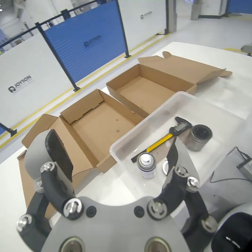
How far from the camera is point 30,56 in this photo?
62.74 inches

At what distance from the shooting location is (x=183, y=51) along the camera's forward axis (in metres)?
0.726

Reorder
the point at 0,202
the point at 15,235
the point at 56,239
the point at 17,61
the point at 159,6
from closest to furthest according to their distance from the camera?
the point at 56,239, the point at 15,235, the point at 0,202, the point at 17,61, the point at 159,6

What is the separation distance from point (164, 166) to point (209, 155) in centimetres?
13.7

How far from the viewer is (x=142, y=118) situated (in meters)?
0.387

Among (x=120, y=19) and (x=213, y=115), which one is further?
(x=120, y=19)

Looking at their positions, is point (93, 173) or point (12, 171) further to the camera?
point (12, 171)

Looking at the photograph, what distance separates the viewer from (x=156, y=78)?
56.6 centimetres

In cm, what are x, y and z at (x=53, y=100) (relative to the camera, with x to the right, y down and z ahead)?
(-145.6, -52.7, 216.5)

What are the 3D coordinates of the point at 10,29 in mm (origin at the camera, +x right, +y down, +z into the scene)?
(-1733, -1486, 1443)

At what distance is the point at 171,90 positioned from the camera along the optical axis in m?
0.532

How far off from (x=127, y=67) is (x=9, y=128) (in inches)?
100.71

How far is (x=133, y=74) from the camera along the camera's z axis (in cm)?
61.6

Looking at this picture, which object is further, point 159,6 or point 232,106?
point 159,6

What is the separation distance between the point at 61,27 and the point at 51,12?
1.580ft

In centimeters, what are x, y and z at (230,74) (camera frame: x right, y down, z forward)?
(45.3, -22.2, 50.9)

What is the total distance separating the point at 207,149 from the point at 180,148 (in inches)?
12.42

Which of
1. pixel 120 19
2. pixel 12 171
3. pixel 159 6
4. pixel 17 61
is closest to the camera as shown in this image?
pixel 12 171

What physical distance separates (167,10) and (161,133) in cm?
370.3

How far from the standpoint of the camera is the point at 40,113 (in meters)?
2.023

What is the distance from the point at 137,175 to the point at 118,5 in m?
2.921

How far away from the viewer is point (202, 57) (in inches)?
25.82

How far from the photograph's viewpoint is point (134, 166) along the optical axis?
355mm
